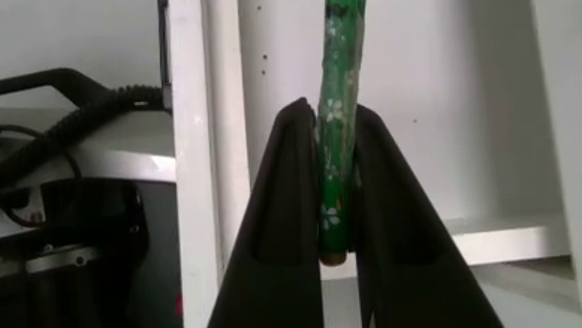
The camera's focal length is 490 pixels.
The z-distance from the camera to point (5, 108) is 55.1cm.
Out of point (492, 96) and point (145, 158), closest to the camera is point (492, 96).
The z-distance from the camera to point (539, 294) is 28.3cm.
